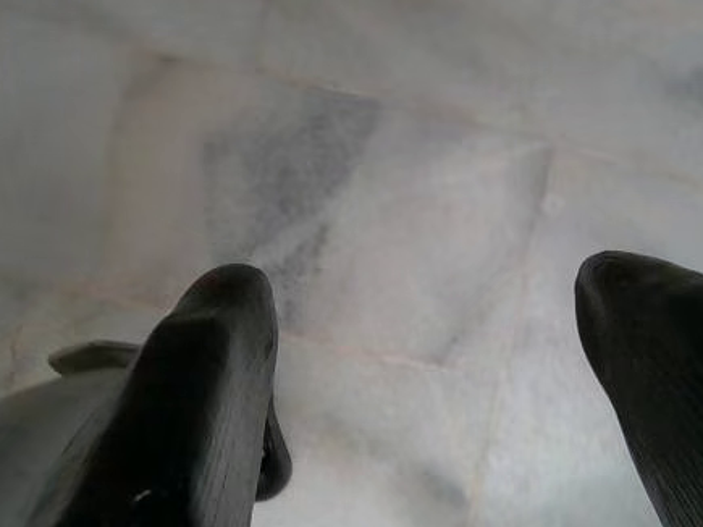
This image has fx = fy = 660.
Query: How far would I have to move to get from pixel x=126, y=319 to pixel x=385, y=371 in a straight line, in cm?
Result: approx. 26.5 centimetres
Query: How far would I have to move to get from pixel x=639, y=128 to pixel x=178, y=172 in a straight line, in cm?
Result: approx. 47.9 centimetres
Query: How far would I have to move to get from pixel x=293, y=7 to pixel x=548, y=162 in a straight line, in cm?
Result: approx. 31.0 centimetres
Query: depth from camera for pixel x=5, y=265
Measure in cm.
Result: approx. 65.8 centimetres
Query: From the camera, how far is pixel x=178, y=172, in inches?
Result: approx. 26.0 inches
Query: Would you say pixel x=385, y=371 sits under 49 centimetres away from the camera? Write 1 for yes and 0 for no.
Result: 0
